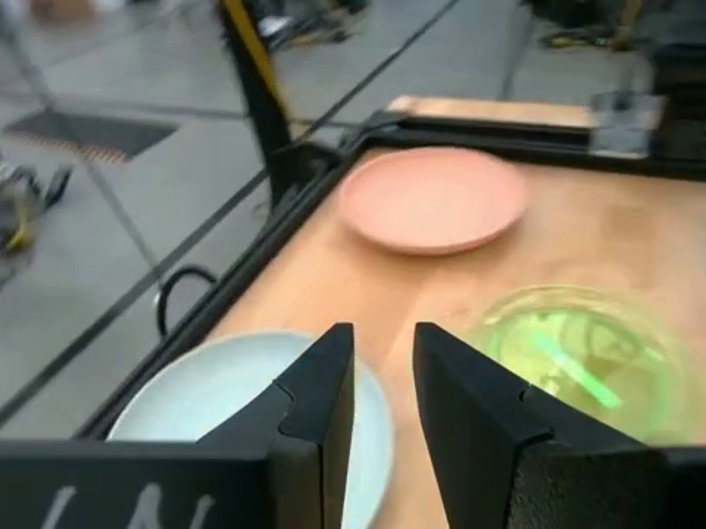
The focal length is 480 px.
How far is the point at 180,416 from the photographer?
1.173 feet

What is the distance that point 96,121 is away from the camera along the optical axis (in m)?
3.29

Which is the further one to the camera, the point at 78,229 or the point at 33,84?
the point at 33,84

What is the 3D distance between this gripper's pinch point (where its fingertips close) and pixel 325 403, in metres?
0.04

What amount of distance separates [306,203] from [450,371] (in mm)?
476

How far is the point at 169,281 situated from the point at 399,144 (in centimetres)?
93.1

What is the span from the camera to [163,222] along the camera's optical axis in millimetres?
2212

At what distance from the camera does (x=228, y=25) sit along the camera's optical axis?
1145 millimetres

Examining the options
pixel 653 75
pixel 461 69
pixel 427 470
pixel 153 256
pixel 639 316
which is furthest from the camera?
pixel 461 69

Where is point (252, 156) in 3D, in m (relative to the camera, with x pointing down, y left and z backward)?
(-0.597, 0.558, -2.624)

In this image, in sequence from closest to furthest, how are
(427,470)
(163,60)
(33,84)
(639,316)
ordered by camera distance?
(427,470) → (639,316) → (33,84) → (163,60)

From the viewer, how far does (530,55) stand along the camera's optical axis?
10.069ft

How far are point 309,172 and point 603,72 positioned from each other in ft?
9.03

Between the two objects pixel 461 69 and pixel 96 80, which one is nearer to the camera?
pixel 461 69

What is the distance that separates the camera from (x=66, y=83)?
4022 millimetres

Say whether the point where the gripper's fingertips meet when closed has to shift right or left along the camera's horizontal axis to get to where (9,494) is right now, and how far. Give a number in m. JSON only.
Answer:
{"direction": "left", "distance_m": 0.033}

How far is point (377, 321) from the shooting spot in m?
0.41

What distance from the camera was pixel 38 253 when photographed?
2.15 meters

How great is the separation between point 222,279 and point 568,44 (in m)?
3.40

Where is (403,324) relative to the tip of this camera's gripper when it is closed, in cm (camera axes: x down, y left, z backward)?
(3.1, -3.6, -29.9)

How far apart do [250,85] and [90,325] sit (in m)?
1.11

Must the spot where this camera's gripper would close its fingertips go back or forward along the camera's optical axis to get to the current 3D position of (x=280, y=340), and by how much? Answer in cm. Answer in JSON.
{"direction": "forward", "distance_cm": 29.4}

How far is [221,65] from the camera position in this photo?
395.5 cm

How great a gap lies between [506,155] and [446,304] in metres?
0.27

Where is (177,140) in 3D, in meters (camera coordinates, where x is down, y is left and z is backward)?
(-0.763, 1.081, -2.900)

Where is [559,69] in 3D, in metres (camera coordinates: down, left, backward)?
(-1.144, -1.211, -2.822)

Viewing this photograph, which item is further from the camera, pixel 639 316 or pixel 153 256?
pixel 153 256
